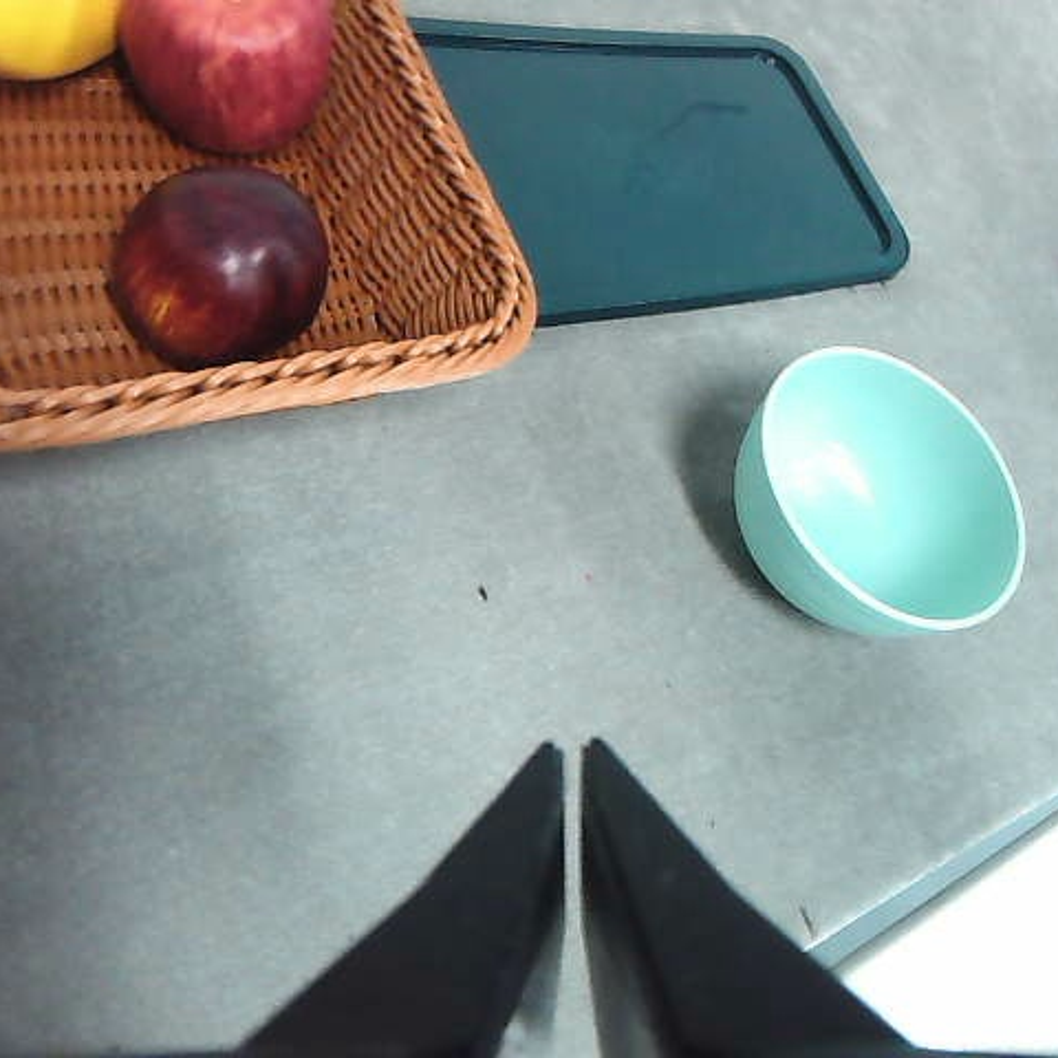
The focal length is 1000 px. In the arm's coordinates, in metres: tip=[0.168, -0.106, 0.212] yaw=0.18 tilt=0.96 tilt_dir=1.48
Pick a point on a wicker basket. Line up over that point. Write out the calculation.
Wicker basket: pixel (430, 221)
Where the gripper would land: (329, 985)
Gap right in the image ≈ -0.003 m
Gap up in the image ≈ 0.241 m
Image right, in the arm's axes = (cos(yaw), sin(yaw)) = (cos(0.18), sin(0.18)) = (0.984, 0.179)
Image up, in the arm's axes = (-sin(yaw), cos(yaw)) = (-0.179, 0.984)
Move = gap right × image right + gap up × image up = -0.003 × (0.984, 0.179) + 0.241 × (-0.179, 0.984) = (-0.046, 0.237) m
New position = tip + move = (0.168, -0.106) + (-0.046, 0.237) = (0.122, 0.131) m
Length of the move = √((-0.046)² + 0.237²) = 0.241 m
Lined up before moving (within 0.02 m)? 0.241 ≥ 0.02, so no
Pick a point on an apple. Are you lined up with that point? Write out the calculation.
Apple: pixel (230, 67)
Where the gripper would land: (329, 985)
Gap right in the image ≈ -0.076 m
Gap up in the image ≈ 0.260 m
Image right, in the arm's axes = (cos(yaw), sin(yaw)) = (cos(0.18), sin(0.18)) = (0.984, 0.179)
Image up, in the arm's axes = (-sin(yaw), cos(yaw)) = (-0.179, 0.984)
Move = gap right × image right + gap up × image up = -0.076 × (0.984, 0.179) + 0.260 × (-0.179, 0.984) = (-0.121, 0.242) m
New position = tip + move = (0.168, -0.106) + (-0.121, 0.242) = (0.047, 0.136) m
Length of the move = √((-0.121)² + 0.242²) = 0.271 m
Lined up (within 0.02 m)? 0.271 ≥ 0.02, so no
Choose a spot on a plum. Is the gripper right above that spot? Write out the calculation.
Plum: pixel (221, 265)
Where the gripper would land: (329, 985)
Gap right in the image ≈ -0.065 m
Gap up in the image ≈ 0.180 m
Image right, in the arm's axes = (cos(yaw), sin(yaw)) = (cos(0.18), sin(0.18)) = (0.984, 0.179)
Image up, in the arm's axes = (-sin(yaw), cos(yaw)) = (-0.179, 0.984)
Move = gap right × image right + gap up × image up = -0.065 × (0.984, 0.179) + 0.180 × (-0.179, 0.984) = (-0.096, 0.165) m
New position = tip + move = (0.168, -0.106) + (-0.096, 0.165) = (0.072, 0.059) m
Length of the move = √((-0.096)² + 0.165²) = 0.191 m
Lined up (within 0.02 m)? 0.191 ≥ 0.02, so no
